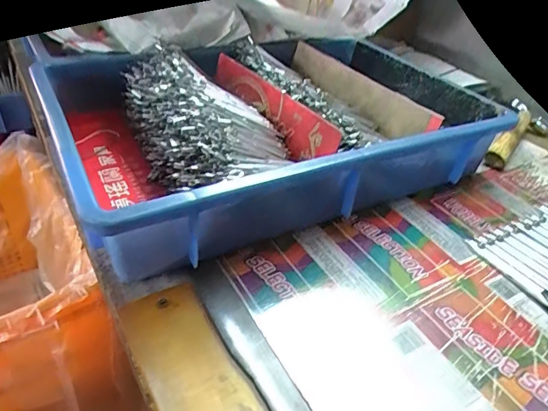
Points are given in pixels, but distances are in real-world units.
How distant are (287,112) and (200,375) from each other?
0.254 meters

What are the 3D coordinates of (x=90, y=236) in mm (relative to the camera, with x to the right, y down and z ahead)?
(-124, 21, 296)

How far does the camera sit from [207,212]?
0.999 ft

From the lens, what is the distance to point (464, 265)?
14.82 inches

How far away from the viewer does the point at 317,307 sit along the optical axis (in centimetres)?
32.6

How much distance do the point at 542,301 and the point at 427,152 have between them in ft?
0.511

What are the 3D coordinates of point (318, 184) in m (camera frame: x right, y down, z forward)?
(0.037, -0.017, 0.356)

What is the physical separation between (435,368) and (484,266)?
0.126 meters

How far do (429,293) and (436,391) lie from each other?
8.6 centimetres

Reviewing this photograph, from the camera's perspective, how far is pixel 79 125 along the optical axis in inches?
19.48

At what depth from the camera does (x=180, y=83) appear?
412mm

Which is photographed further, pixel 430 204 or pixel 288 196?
pixel 430 204

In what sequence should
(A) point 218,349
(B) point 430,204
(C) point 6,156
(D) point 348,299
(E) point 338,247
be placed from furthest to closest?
(C) point 6,156, (B) point 430,204, (E) point 338,247, (D) point 348,299, (A) point 218,349

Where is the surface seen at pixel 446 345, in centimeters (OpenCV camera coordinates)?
(12.2, 9.9, 31.0)

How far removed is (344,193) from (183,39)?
26.8 centimetres

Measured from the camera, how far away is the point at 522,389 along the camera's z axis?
0.941ft

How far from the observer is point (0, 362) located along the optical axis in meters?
0.426

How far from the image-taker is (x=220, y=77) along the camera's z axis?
501mm

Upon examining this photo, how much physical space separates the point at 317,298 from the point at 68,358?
1.194 ft

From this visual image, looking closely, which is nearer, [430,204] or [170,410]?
[170,410]

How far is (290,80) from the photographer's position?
44.9 cm

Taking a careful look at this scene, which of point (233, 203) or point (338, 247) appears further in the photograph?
point (338, 247)

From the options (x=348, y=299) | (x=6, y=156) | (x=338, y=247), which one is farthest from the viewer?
(x=6, y=156)
